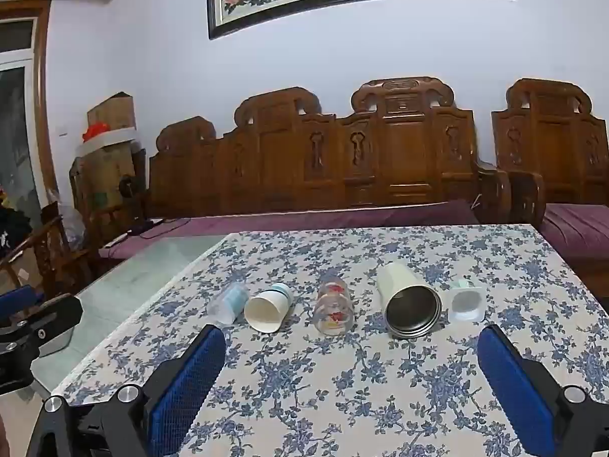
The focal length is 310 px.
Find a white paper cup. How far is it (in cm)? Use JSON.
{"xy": [265, 310], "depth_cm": 50.1}
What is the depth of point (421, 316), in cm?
46.6
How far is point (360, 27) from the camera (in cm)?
136.3
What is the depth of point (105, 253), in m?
1.362
